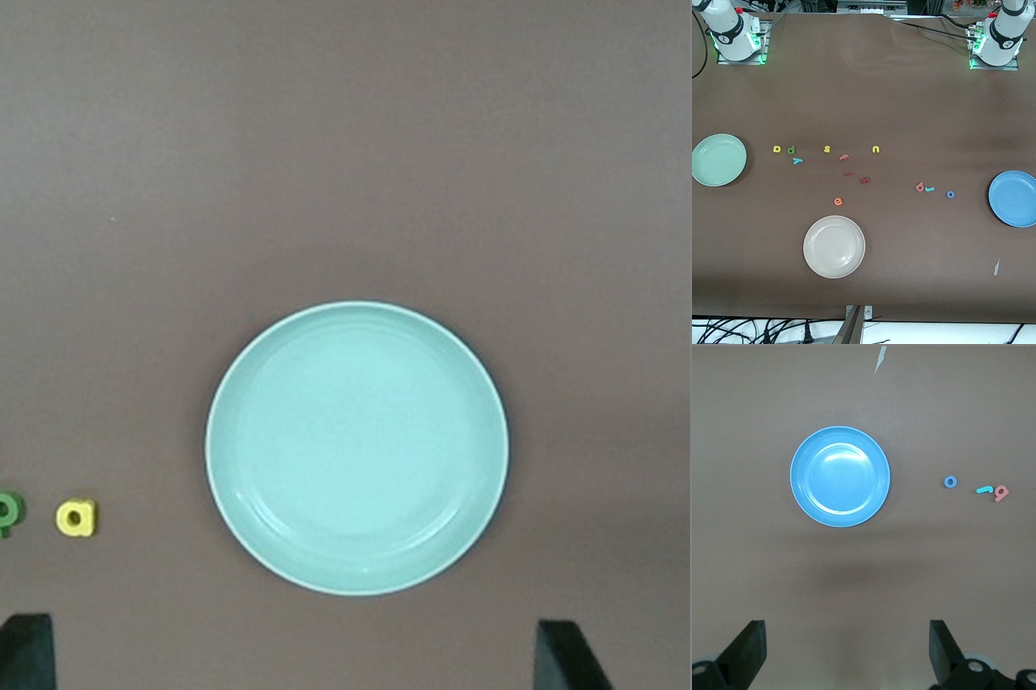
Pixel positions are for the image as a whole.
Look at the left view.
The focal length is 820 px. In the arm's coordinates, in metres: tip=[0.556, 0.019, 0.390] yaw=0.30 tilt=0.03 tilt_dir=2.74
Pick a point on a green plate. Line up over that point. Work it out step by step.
Green plate: pixel (359, 448)
Going straight down, the gripper lands at: (348, 375)
Error right in the image: about 0.006 m
Error up in the image: about -0.050 m
Image right, in the arm's axes = (cos(yaw), sin(yaw)) = (cos(0.30), sin(0.30)) = (0.955, 0.296)
Image up, in the arm's axes = (-sin(yaw), cos(yaw)) = (-0.296, 0.955)
Move = error right * image right + error up * image up = 0.006 * (0.955, 0.296) + (-0.050) * (-0.296, 0.955) = (0.021, -0.046) m
Goal = tip + move = (0.556, 0.019) + (0.021, -0.046) = (0.577, -0.027) m
Length of the move = sqrt(0.021^2 + (-0.046)^2) = 0.051 m
Lined up before the move (within 0.02 m)? 0.051 >= 0.02, so no
